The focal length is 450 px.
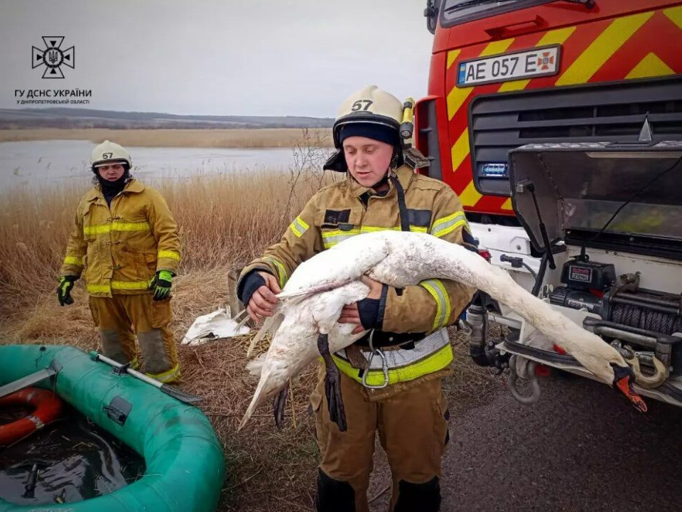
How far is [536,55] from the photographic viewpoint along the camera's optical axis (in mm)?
3044

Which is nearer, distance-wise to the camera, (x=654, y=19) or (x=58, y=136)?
(x=654, y=19)

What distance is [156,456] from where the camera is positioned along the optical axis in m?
2.61

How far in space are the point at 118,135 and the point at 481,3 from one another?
21.6 feet

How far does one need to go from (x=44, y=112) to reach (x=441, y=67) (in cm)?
650

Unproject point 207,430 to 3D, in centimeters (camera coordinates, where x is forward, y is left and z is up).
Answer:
(286, 84, -110)

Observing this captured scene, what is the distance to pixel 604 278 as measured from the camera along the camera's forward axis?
109 inches

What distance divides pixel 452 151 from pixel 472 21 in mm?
959

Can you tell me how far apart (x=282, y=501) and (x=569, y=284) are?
2262 mm

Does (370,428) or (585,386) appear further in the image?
(585,386)

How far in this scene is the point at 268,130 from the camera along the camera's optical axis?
8.95 m

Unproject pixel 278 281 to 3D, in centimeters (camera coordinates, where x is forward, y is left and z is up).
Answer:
(211, 29, -12)

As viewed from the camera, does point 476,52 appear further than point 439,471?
Yes

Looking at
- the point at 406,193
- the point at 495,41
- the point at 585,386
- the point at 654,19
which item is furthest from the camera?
the point at 585,386

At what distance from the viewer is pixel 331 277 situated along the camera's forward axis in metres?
1.84

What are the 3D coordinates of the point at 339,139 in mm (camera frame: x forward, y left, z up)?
(2201, 5, 567)

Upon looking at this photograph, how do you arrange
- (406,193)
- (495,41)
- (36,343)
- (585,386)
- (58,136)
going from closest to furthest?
1. (406,193)
2. (495,41)
3. (585,386)
4. (36,343)
5. (58,136)

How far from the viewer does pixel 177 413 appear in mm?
2933

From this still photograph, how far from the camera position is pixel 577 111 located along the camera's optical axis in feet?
9.83

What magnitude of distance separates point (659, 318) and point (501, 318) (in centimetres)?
89

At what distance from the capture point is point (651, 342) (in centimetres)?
220

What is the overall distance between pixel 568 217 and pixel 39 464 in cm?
413

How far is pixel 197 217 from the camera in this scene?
7703 millimetres
